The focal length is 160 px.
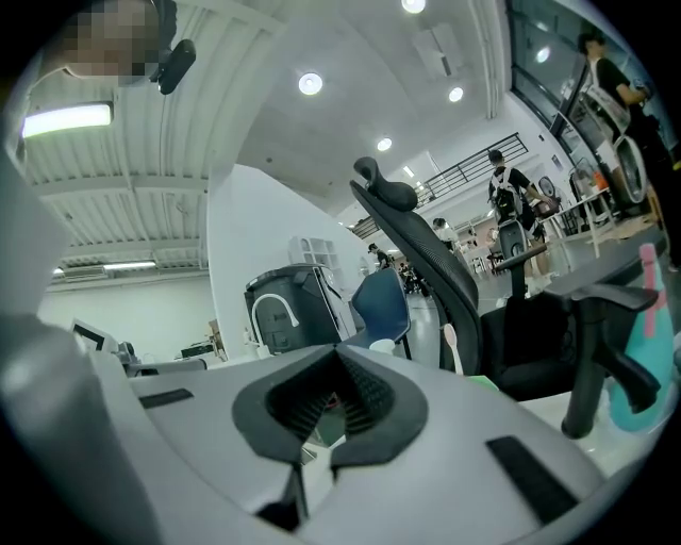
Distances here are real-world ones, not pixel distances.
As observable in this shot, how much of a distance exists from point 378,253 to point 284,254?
2182mm

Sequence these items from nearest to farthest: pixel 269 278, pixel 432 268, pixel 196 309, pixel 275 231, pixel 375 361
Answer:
pixel 375 361 → pixel 432 268 → pixel 269 278 → pixel 275 231 → pixel 196 309

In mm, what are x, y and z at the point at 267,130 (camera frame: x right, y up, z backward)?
(-2004, 3843, -3458)

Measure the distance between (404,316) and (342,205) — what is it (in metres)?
6.997

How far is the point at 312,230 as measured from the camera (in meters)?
3.216

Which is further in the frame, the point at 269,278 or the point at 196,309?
the point at 196,309

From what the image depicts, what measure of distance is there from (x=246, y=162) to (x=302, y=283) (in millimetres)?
5421

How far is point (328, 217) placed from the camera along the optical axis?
3835 millimetres

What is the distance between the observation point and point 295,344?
960 millimetres

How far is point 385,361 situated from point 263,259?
2.435 m

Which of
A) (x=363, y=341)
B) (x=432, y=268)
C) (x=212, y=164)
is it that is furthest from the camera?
(x=212, y=164)

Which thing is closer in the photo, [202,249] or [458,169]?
[202,249]

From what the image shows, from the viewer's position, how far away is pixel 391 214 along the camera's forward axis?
33.6 centimetres

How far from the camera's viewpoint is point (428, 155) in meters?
4.548

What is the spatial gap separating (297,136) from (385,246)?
4731 millimetres

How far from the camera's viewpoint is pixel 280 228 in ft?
8.736

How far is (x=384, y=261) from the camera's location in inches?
148.21

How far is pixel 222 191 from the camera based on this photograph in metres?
1.310

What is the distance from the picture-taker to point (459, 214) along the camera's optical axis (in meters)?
4.424

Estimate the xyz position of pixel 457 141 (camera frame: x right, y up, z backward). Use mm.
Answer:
(3847, 4148, -3725)

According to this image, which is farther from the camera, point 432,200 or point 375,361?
point 432,200

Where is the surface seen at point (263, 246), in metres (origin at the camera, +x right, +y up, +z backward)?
(-1.154, 0.324, -2.299)

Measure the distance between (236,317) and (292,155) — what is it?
17.558 feet
